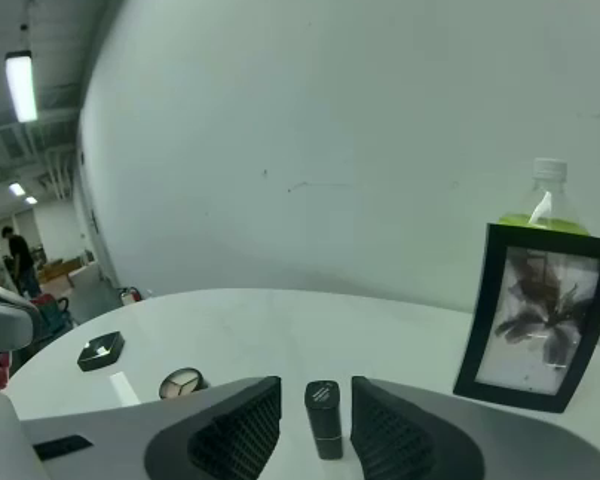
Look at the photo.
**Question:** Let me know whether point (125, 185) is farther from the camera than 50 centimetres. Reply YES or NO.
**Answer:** YES

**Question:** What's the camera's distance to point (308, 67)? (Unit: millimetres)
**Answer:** approximately 331 millimetres

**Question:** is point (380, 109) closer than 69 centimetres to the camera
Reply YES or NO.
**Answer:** YES

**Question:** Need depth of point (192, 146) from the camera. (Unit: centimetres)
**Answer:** approximately 57.6 centimetres

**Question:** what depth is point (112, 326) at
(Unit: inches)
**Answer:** approximately 14.0 inches

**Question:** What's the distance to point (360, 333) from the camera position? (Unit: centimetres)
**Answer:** approximately 26.7 centimetres

